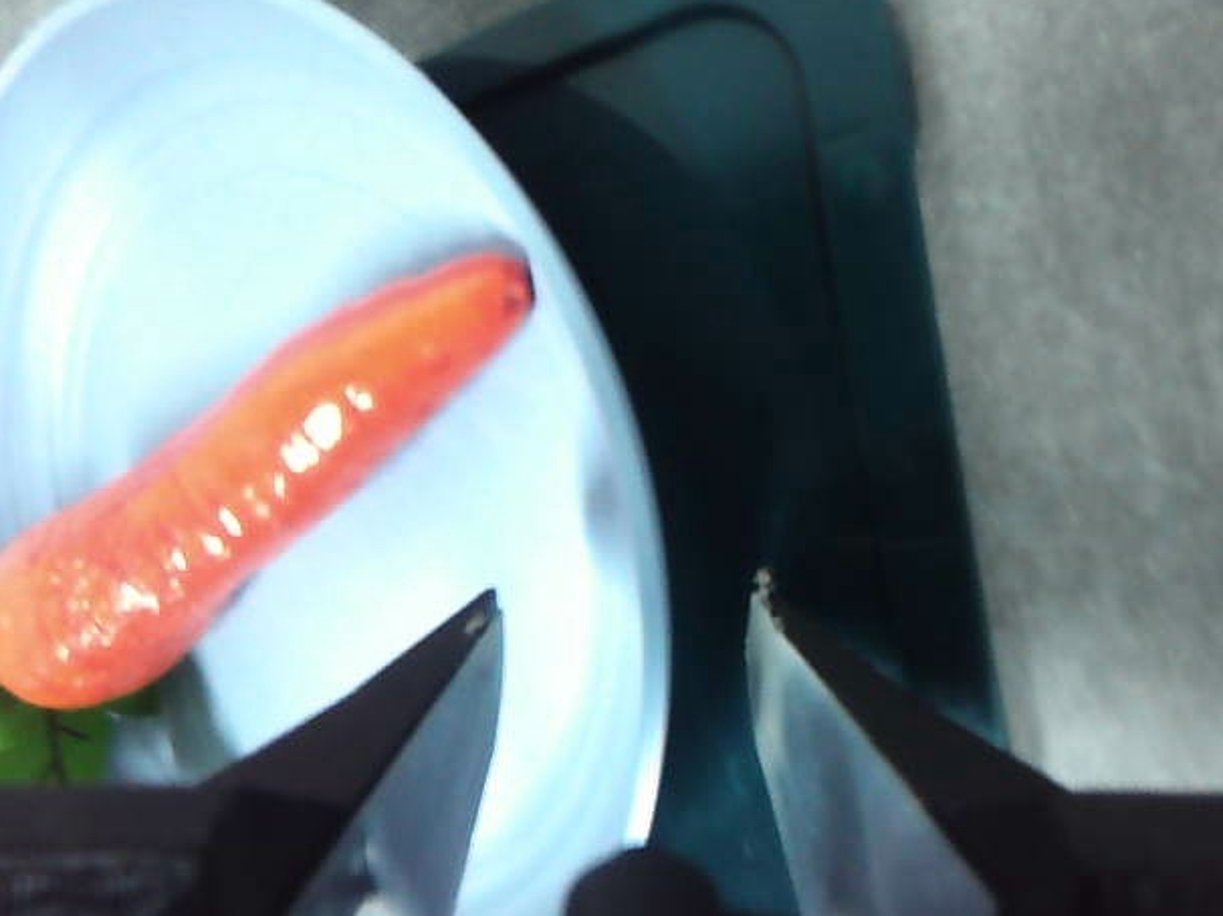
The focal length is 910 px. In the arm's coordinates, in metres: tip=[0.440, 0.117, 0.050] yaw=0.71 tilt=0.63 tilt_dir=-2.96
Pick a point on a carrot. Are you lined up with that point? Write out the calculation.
Carrot: at (271, 471)
Spot straight below the gripper: (708, 619)
Gap right in the picture ~ -0.063 m
Gap up in the picture ~ 0.021 m
Picture right, in the arm's axes = (cos(yaw), sin(yaw)) = (cos(0.71), sin(0.71)) = (0.758, 0.652)
Picture up, in the arm's axes = (-sin(yaw), cos(yaw)) = (-0.652, 0.758)
Move = gap right * picture right + gap up * picture up = -0.063 * (0.758, 0.652) + 0.021 * (-0.652, 0.758) = (-0.061, -0.025) m
Goal = tip + move = (0.440, 0.117) + (-0.061, -0.025) = (0.379, 0.092) m
Distance to move = sqrt((-0.061)**2 + (-0.025)**2) = 0.066 m
Lined up (within 0.02 m)? 0.066 >= 0.02, so no
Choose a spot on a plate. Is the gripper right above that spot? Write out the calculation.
Plate: at (210, 198)
Spot straight below the gripper: (708, 619)
Gap right in the picture ~ -0.093 m
Gap up in the picture ~ 0.070 m
Picture right, in the arm's axes = (cos(yaw), sin(yaw)) = (cos(0.71), sin(0.71)) = (0.758, 0.652)
Picture up, in the arm's axes = (-sin(yaw), cos(yaw)) = (-0.652, 0.758)
Move = gap right * picture right + gap up * picture up = -0.093 * (0.758, 0.652) + 0.070 * (-0.652, 0.758) = (-0.116, -0.008) m
Goal = tip + move = (0.440, 0.117) + (-0.116, -0.008) = (0.324, 0.109) m
Distance to move = sqrt((-0.116)**2 + (-0.008)**2) = 0.116 m
Lined up (within 0.02 m)? 0.116 >= 0.02, so no
